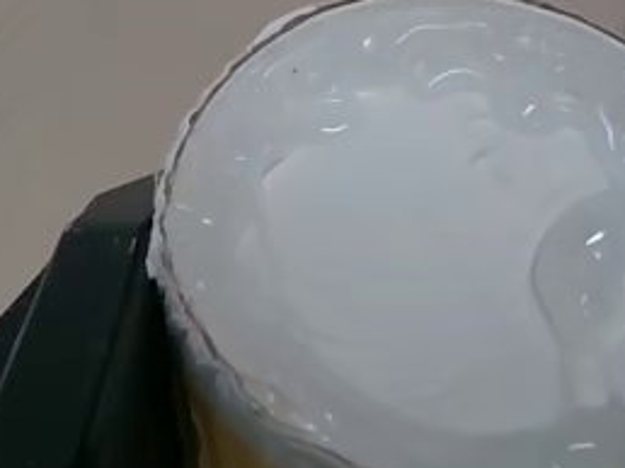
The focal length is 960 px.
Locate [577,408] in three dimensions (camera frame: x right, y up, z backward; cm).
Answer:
(1.8, -1.2, -6.7)

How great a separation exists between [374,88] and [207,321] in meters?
0.027

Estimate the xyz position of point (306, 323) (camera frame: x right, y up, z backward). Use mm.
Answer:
(0, -6, -71)

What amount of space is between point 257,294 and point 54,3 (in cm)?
36.3

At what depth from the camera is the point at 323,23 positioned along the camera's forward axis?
0.088 m

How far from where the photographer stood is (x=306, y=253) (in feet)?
0.244

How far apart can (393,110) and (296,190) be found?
0.012m

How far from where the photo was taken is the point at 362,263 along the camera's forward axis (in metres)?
0.074

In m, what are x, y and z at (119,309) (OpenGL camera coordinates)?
(-0.014, -0.006, -0.073)

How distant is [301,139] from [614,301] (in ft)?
0.094

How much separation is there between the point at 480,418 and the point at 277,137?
0.029 meters

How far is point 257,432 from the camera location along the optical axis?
0.069 m

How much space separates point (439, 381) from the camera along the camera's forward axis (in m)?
0.069

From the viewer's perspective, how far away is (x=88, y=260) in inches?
3.14

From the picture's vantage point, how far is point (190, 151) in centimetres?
8.0

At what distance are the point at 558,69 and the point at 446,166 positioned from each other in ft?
0.050

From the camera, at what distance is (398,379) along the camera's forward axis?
0.069 metres

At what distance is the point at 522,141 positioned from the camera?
0.081 metres
